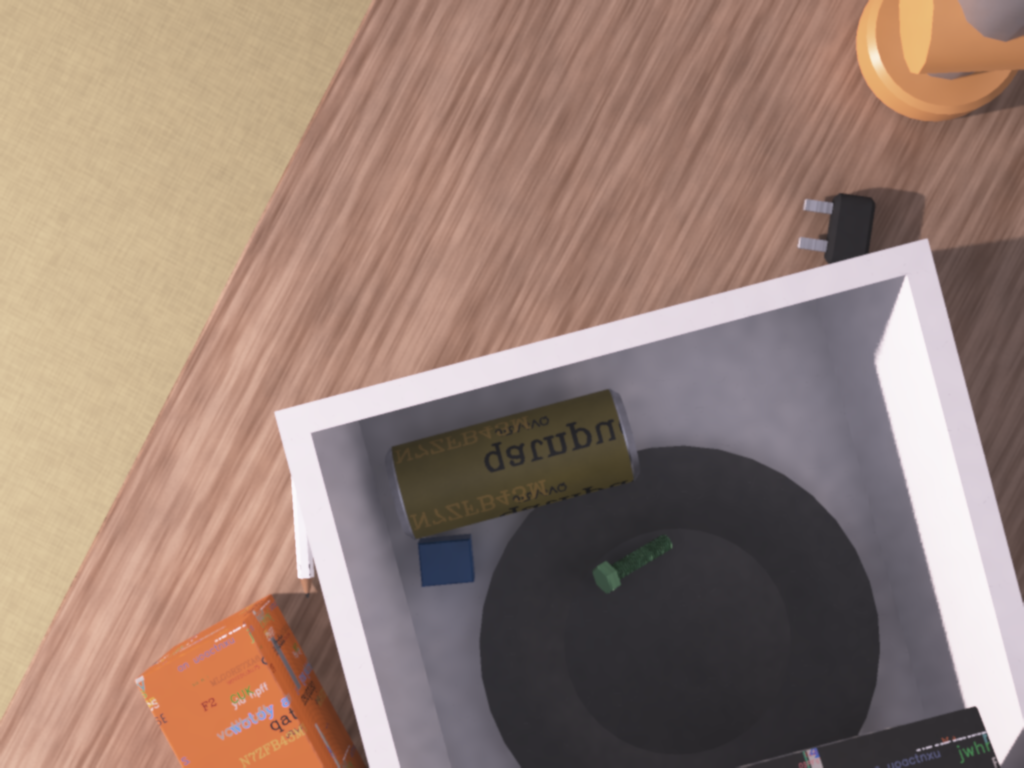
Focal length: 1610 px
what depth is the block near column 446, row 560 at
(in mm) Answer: About 906 millimetres from the camera.
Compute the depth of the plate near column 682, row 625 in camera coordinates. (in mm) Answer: 930 millimetres or so.
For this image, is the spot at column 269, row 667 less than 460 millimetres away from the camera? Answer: no
